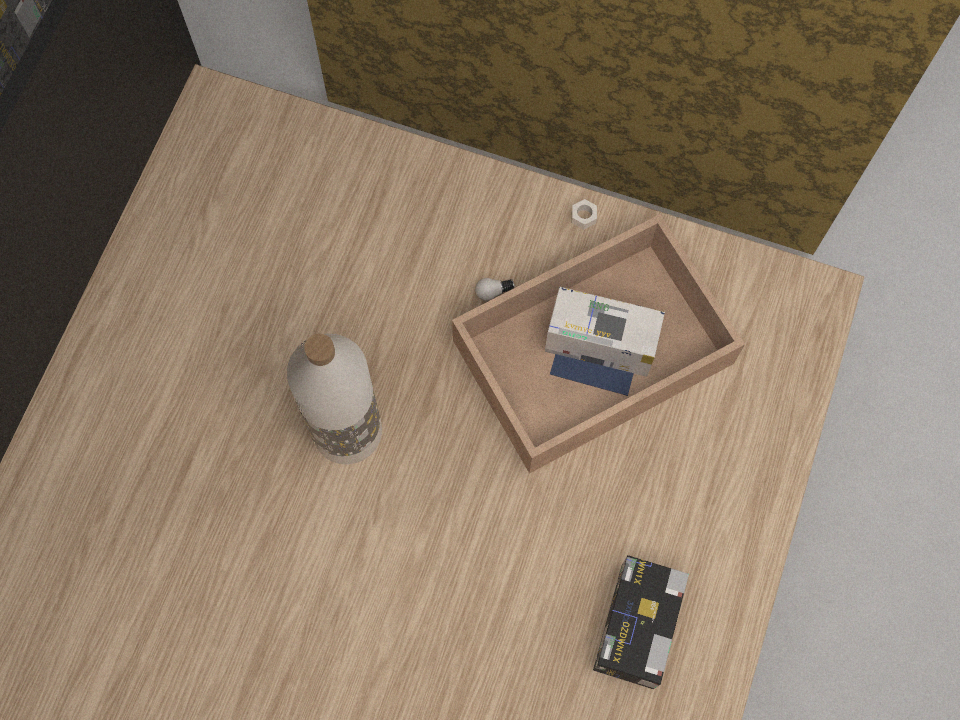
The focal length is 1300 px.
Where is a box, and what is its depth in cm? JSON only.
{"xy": [604, 331], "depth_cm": 159.2}
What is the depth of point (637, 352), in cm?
158.3
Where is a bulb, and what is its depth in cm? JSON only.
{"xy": [492, 288], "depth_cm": 166.5}
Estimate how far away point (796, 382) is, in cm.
165.4
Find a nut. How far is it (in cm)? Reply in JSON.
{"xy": [585, 207], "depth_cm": 172.3}
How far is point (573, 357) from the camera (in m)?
1.655
